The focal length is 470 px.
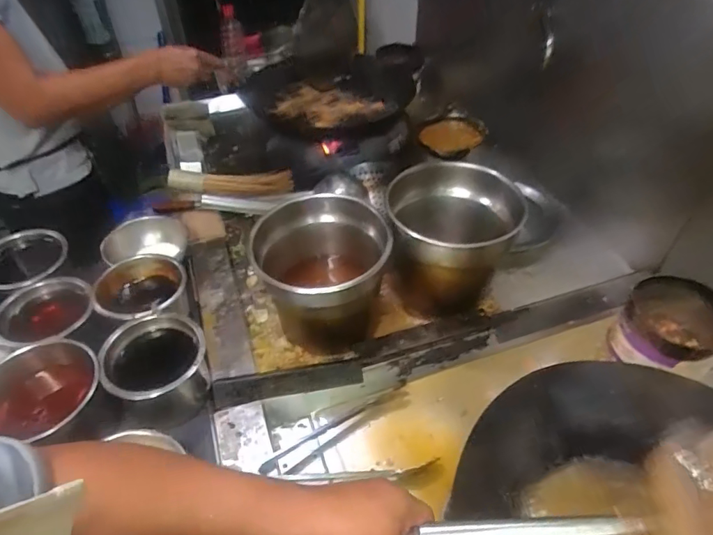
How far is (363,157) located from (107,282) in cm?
68.9

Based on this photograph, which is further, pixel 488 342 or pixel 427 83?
pixel 427 83

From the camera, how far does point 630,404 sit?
63.7cm

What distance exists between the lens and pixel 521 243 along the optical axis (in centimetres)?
104.5

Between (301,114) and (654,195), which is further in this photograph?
(301,114)

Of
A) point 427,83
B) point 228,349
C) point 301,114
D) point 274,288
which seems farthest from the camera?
point 427,83

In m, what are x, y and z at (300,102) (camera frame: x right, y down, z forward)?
(-0.154, -0.448, 1.308)

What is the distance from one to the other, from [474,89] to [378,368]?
99.7cm

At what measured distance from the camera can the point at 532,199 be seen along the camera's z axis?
1137 mm

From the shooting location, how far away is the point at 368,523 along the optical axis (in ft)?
1.194

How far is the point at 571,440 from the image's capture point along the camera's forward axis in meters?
0.635

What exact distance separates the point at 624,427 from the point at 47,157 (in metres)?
1.230

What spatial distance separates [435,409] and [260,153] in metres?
0.877

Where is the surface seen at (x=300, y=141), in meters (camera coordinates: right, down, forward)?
(-0.154, -0.338, 1.282)

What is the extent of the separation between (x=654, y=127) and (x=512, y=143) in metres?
0.372

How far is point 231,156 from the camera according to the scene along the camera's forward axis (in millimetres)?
1400

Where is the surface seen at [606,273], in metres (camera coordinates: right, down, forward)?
(0.521, 0.014, 1.014)

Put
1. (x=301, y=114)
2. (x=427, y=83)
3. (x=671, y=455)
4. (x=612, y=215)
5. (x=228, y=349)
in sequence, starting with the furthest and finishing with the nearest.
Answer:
(x=427, y=83) → (x=301, y=114) → (x=612, y=215) → (x=228, y=349) → (x=671, y=455)

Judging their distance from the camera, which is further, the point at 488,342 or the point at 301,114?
the point at 301,114

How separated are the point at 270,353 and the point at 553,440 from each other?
0.481 meters

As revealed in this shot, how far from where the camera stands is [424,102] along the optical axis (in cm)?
153.0

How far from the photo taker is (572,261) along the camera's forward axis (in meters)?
1.035

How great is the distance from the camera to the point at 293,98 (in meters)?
1.327
